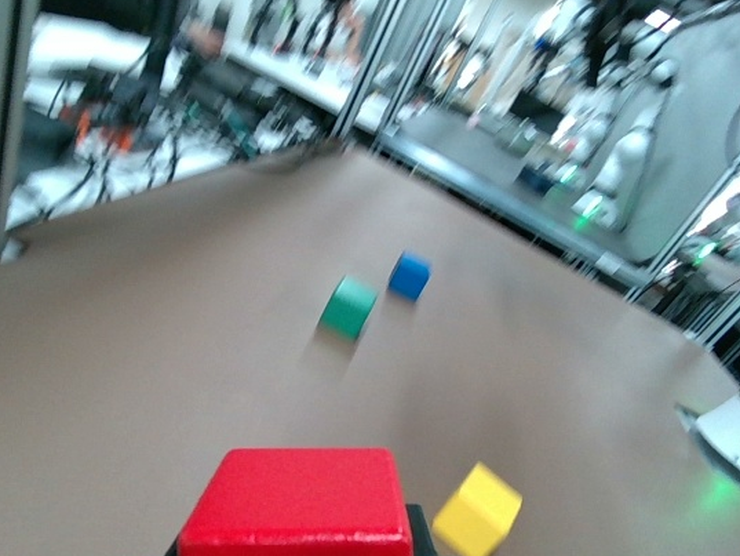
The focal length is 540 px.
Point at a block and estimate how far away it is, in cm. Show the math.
Location: (295, 544)
Opposite edges: (178, 551), (411, 551)
Apparent size = 411 - 178 = 233 px
True size ≈ 4.7 cm
Distance from the camera = focal length · true size / apparent size = 540 · 4.7 / 233 = 10.9 cm
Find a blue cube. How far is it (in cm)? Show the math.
Location: (411, 275)
Opposite edges: (401, 294), (420, 256)
Apparent size = √((420 - 401)² + (294 - 256)²) = 42 px
True size ≈ 6.5 cm
Distance from the camera = focal length · true size / apparent size = 540 · 6.5 / 42 = 83.6 cm
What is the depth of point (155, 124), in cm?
92.6
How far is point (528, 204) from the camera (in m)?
2.173
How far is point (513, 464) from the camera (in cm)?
59.1
